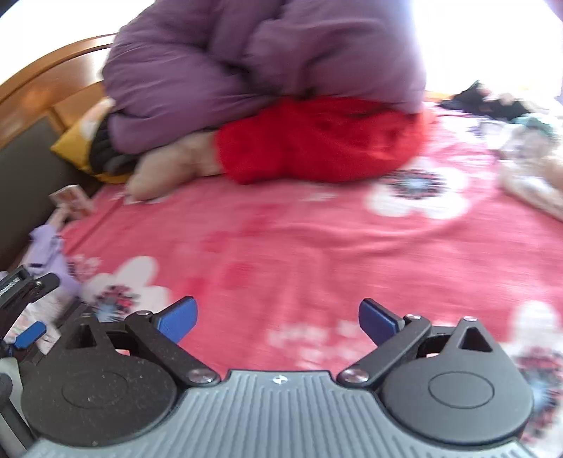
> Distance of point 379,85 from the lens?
Depth: 39 centimetres.
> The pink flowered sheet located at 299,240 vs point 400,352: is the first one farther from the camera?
Yes.
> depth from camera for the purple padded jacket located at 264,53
It's 46 centimetres away.
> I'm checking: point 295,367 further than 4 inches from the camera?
Yes.
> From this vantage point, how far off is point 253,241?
44 centimetres, roughly.
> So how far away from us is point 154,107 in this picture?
I'd say 47 centimetres.
